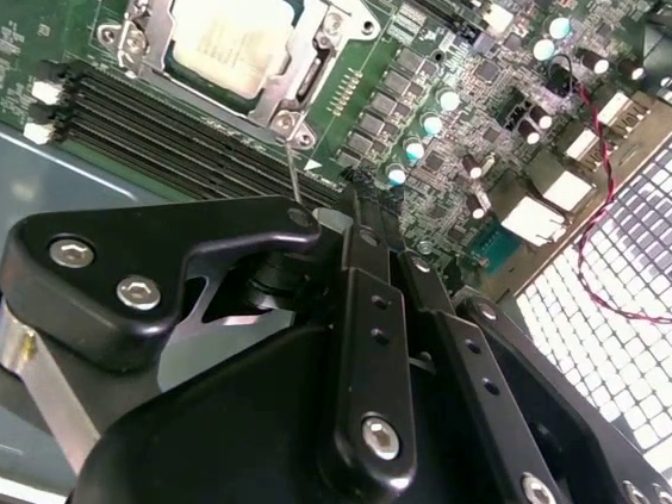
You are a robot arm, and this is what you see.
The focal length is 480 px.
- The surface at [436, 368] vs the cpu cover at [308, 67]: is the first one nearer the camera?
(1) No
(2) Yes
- 2
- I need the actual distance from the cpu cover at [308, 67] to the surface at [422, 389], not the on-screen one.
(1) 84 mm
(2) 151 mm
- 2
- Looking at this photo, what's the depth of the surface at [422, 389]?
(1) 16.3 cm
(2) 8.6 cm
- 2
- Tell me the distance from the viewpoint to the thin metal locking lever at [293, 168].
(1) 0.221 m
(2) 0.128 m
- 1
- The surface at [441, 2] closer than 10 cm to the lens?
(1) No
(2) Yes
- 1
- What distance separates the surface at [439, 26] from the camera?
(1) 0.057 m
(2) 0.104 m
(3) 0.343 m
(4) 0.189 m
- 4
